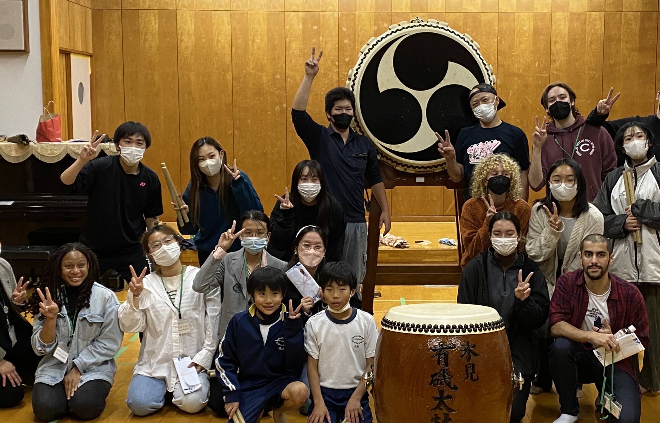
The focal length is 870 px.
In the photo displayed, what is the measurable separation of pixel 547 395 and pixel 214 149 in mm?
2152

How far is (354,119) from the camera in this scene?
4.94 metres

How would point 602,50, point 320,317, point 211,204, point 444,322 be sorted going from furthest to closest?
point 602,50 > point 211,204 > point 320,317 > point 444,322

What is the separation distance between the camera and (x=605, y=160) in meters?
4.67

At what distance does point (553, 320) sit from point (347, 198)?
51.5 inches

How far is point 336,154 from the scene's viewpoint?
469 cm

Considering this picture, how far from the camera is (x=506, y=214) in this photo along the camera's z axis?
3945mm

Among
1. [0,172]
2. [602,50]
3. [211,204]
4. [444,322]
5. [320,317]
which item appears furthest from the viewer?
[602,50]

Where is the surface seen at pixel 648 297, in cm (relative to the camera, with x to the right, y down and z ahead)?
(160, 43, 433)

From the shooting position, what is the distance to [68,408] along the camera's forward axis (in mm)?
4215

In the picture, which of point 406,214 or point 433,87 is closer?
point 433,87

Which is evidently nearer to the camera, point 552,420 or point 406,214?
point 552,420

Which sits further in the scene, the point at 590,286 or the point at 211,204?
the point at 211,204

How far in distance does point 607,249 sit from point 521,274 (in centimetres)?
40

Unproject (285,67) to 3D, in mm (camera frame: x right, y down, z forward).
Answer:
(-459, -1478, 9043)

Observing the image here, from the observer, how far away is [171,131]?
9130 millimetres

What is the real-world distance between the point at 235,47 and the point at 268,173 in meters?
1.34

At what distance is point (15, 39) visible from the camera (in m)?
7.14

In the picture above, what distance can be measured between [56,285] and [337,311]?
1.44 metres

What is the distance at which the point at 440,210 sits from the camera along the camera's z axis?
30.5ft

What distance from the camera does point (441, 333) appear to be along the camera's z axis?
3.15 meters

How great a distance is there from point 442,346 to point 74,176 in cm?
262

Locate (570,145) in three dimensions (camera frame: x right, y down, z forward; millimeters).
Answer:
(1296, -354, 4671)
